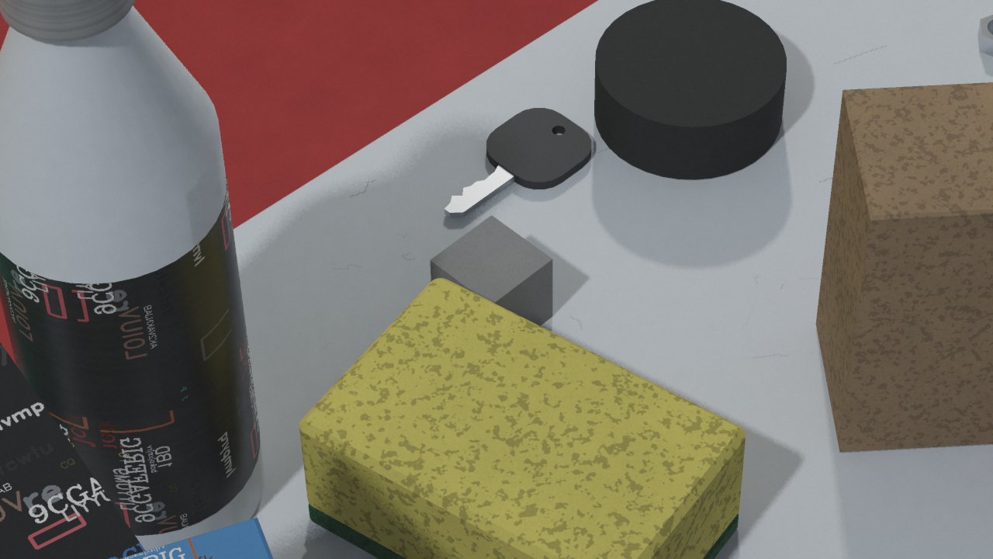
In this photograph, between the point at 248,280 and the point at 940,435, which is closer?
the point at 940,435

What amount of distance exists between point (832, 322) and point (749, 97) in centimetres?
9.0

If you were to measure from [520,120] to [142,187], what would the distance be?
0.725 feet

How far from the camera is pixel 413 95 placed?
1.82m

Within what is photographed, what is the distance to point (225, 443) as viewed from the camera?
652mm

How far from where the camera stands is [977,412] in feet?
2.25

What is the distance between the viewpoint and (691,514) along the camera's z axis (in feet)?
2.09

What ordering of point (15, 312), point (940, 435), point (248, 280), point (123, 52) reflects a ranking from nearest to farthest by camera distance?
point (123, 52)
point (15, 312)
point (940, 435)
point (248, 280)

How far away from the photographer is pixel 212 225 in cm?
60.2

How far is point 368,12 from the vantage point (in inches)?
74.19

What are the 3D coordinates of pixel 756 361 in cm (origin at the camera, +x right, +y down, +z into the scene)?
(7.2, 2.3, 71.7)

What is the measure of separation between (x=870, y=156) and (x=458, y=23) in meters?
1.25

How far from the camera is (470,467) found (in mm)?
642

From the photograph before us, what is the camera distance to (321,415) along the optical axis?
0.65 meters

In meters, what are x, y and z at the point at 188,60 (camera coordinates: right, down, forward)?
(-0.221, -0.157, 1.853)

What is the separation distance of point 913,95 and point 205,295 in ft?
0.61

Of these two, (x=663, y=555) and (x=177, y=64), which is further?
(x=663, y=555)
